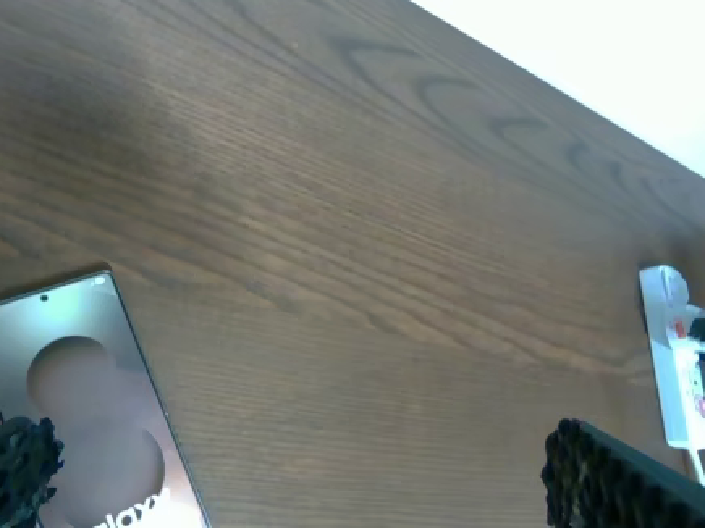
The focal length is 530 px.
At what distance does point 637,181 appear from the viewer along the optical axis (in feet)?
2.440

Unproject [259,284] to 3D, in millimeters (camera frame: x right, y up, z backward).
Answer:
(-64, -14, -357)

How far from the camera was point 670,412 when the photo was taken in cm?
61.1

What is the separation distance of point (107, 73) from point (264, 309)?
0.188 meters

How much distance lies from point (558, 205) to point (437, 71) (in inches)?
8.08

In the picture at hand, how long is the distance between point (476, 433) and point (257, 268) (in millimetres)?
230

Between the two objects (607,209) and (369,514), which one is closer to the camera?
(369,514)

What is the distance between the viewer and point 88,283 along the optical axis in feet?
0.921

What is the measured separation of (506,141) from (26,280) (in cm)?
48.3

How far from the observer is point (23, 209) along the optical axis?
10.99 inches

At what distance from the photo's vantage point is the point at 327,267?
1.298 ft

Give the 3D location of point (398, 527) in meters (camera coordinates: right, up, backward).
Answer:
(0.032, -0.186, -0.375)

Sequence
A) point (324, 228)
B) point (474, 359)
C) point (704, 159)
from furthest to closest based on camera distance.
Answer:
point (704, 159) → point (474, 359) → point (324, 228)

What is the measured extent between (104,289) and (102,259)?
23 mm

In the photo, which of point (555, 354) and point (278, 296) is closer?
point (278, 296)

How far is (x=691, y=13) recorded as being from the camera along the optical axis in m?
0.569

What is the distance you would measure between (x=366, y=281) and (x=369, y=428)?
0.110 metres

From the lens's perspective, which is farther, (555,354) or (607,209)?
(607,209)

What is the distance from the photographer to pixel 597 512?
3.46 inches

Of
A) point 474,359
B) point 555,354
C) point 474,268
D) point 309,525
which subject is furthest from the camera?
point 555,354

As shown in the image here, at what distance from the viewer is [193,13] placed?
382mm

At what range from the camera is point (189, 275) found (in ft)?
1.079

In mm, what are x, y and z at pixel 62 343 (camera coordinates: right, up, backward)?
(-155, -42, -266)
